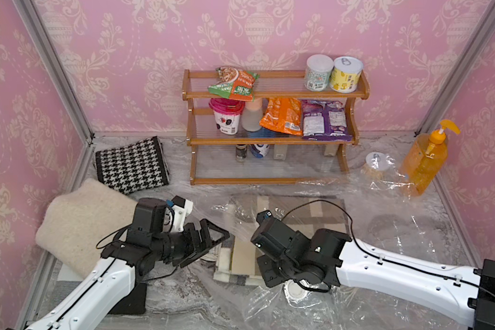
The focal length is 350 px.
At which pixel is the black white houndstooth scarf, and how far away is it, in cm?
(138, 166), 108.6 cm
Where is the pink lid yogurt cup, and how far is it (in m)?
(227, 112), 0.966 m
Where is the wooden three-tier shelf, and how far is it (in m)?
(226, 108), 0.952 m
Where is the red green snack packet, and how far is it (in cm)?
(234, 83), 88.5 cm
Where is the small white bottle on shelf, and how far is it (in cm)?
(252, 111), 98.0 cm
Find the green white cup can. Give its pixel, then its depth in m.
(317, 79), 0.899 m
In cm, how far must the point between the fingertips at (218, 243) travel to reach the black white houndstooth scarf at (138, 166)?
41.8
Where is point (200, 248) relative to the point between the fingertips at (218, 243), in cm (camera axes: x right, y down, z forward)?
-3.4, -1.2, -9.4
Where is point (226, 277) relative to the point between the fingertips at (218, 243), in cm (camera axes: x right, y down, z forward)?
1.4, 9.9, 6.6
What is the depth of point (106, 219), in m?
0.955
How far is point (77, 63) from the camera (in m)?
1.049
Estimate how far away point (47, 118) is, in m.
1.022
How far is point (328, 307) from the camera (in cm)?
82.9
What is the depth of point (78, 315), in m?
0.482
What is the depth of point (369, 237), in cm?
98.1
